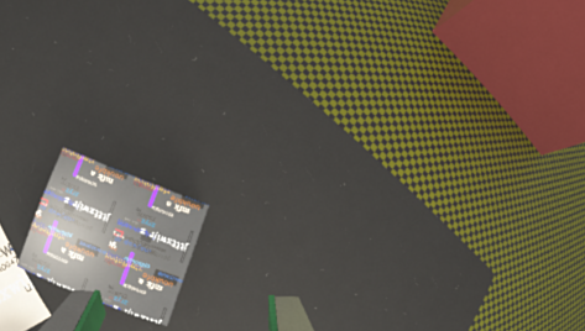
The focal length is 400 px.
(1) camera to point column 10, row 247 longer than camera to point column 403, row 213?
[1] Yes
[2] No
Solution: 2
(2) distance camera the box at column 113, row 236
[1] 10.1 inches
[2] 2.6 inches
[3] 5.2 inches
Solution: 1
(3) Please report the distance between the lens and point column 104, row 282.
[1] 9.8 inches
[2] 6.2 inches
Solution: 1
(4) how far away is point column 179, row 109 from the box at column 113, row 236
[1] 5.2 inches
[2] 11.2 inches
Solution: 1
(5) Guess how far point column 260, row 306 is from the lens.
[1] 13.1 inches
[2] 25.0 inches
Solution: 1
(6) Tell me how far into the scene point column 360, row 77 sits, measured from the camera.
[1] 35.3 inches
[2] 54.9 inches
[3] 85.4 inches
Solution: 2
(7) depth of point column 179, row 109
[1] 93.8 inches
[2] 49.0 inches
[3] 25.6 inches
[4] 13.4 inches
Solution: 4
